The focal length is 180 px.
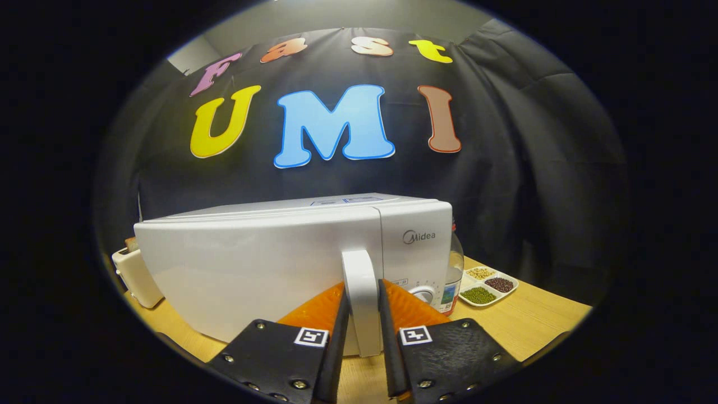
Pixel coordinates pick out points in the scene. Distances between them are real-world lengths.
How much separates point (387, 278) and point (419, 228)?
57 mm

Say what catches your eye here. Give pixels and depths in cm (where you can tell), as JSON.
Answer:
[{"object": "light wooden bench", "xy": [538, 320]}, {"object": "glossy white box-shaped microwave", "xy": [252, 264], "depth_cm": 12.5}, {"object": "upright white door handle", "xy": [360, 291], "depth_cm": 11.1}]

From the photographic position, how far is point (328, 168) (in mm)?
481

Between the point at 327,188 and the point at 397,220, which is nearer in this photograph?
the point at 397,220

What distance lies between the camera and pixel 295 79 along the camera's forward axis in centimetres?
44.2

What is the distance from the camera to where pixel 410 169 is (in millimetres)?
519

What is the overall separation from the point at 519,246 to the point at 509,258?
76 millimetres

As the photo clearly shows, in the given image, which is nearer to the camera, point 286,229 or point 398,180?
point 286,229

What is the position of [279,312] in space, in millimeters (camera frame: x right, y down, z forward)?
(-77, 109, 130)

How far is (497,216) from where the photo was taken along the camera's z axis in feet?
1.89

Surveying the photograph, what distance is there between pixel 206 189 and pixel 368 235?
61.1cm

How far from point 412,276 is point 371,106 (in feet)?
1.75

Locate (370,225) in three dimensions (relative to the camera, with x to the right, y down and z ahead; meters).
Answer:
(0.005, 0.014, 0.141)

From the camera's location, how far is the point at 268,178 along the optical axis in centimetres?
46.6

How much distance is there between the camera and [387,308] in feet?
0.31

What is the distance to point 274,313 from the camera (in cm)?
13.0

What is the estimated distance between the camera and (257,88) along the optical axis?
1.394 feet

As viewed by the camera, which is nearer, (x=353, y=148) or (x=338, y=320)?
(x=338, y=320)
